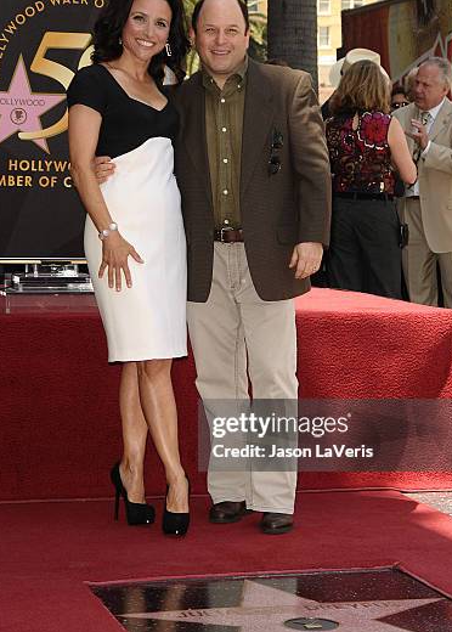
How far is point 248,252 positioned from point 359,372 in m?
1.13

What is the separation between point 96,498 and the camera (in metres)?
6.02

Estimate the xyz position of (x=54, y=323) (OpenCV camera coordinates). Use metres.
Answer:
(-0.65, 0.03, 5.86)

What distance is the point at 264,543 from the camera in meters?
5.26

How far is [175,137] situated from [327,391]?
1.36 m

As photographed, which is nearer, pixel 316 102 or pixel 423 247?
pixel 316 102

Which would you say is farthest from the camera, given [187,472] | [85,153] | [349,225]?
[349,225]

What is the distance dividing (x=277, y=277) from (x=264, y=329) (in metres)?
0.22

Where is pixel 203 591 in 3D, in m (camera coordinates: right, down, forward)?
(-0.07, 0.82, 4.63)

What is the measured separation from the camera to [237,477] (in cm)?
565

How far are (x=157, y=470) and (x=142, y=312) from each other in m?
1.06

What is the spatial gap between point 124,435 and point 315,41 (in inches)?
292

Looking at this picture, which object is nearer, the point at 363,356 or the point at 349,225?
the point at 363,356

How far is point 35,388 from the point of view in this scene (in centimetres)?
589

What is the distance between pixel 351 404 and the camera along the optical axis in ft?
20.5

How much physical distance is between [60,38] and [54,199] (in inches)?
27.6

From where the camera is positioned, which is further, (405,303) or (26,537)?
(405,303)

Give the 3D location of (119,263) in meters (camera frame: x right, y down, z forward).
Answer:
(-0.35, -0.18, 5.14)

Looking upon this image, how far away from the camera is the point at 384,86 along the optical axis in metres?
7.80

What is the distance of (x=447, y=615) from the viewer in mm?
4385

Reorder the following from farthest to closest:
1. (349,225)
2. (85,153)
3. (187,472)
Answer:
(349,225) → (187,472) → (85,153)

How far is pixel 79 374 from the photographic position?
19.4ft

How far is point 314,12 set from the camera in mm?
12534
